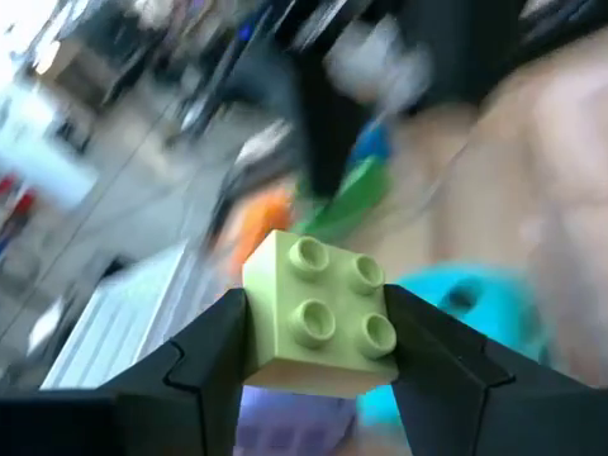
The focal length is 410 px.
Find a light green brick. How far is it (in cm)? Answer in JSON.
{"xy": [323, 333], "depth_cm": 8.5}
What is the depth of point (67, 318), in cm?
332.0
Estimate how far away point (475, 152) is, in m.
0.38
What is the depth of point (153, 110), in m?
4.43
